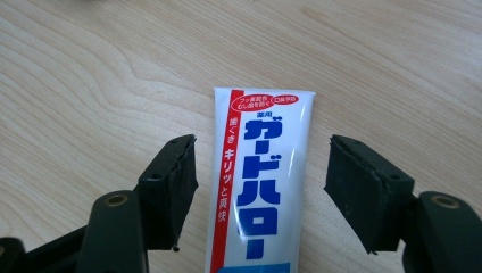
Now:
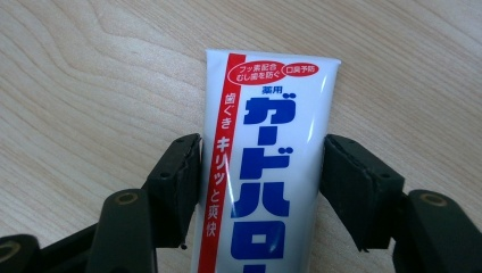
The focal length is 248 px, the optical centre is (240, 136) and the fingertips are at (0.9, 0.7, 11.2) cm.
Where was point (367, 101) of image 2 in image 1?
[339, 122]
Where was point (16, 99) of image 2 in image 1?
[68, 130]
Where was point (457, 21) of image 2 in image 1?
[402, 61]
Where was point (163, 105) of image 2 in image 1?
[181, 130]
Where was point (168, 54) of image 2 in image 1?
[185, 92]
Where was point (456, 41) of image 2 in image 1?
[403, 76]
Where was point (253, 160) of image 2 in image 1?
[251, 164]
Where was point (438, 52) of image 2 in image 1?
[389, 84]
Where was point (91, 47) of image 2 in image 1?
[126, 89]
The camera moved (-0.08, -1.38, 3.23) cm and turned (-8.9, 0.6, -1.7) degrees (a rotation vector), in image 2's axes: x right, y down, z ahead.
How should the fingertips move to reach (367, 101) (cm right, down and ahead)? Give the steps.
In image 1: (339, 122)
Lens distortion: small
Corrected for the turn = (339, 122) rotated by (8.9, -0.6, 1.7) degrees = (339, 86)
Disparity in x = 339 − 367 = -28 px
Pixels from centre = 339 − 240 = 99 px
Depth = (focal length × move right − pixels from centre × move ahead) / disparity = (248 × (-0.08) − 99 × 3.23) / (-28) = (-19.84 − 319.77) / (-28) = -339.61 / (-28) = 12.1 cm
Right of the camera = (x − centre x) × depth / focal length = (367 − 240) × 12.1 / 248 = 6.2 cm
Down from the camera = (y − centre y) × depth / focal length = (101 − 136) × 12.1 / 248 = -1.7 cm
Offset = (right, down, depth) − fingertips = (6.2, -1.7, 12.1) − (0.9, 0.7, 11.2) = (5.3, -2.4, 0.9) cm
Is that point where the fingertips would close? no
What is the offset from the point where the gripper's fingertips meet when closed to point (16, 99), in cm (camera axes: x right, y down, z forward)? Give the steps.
In image 1: (68, 130)
Lens distortion: small
Corrected for the turn = (68, 130) rotated by (8.9, -0.6, 1.7) degrees = (62, 85)
Disparity in x = 62 − 16 = 46 px
Pixels from centre = 62 − 240 = -178 px
Depth = (focal length × move right − pixels from centre × move ahead) / disparity = (248 × (-0.08) − (-178) × 3.23) / 46 = (-19.84 − (-574.94)) / 46 = 555.1 / 46 = 12.1 cm
Right of the camera = (x − centre x) × depth / focal length = (16 − 240) × 12.1 / 248 = -10.9 cm
Down from the camera = (y − centre y) × depth / focal length = (99 − 136) × 12.1 / 248 = -1.8 cm
Offset = (right, down, depth) − fingertips = (-10.9, -1.8, 12.1) − (0.9, 0.7, 11.2) = (-11.8, -2.5, 0.9) cm
Is that point where the fingertips would close? no
